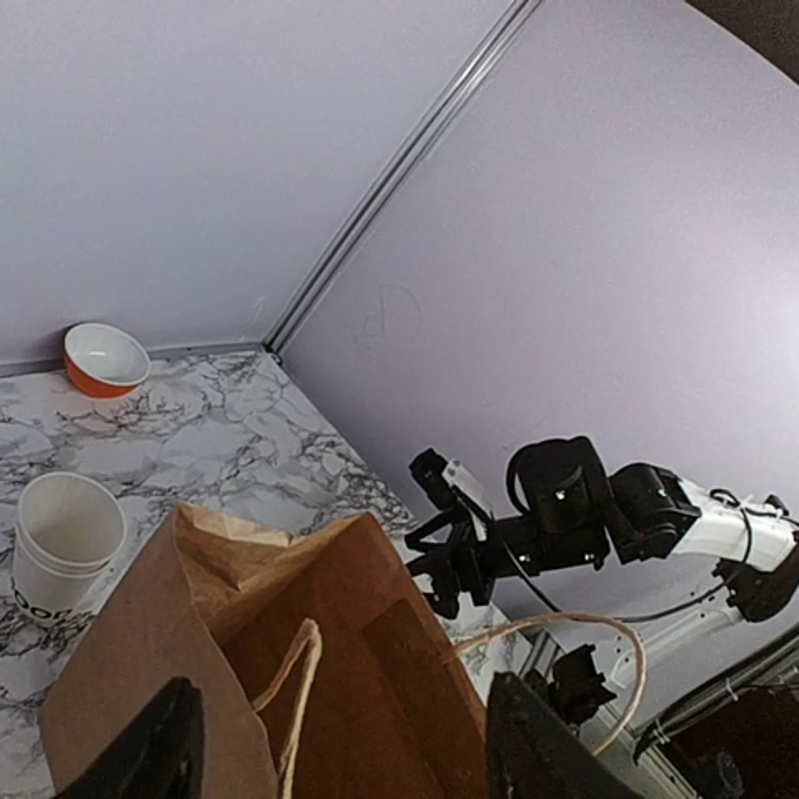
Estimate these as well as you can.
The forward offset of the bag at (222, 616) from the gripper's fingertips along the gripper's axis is 15.2 cm.
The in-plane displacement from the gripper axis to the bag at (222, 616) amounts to 6.4 cm to the left and 13.4 cm down.
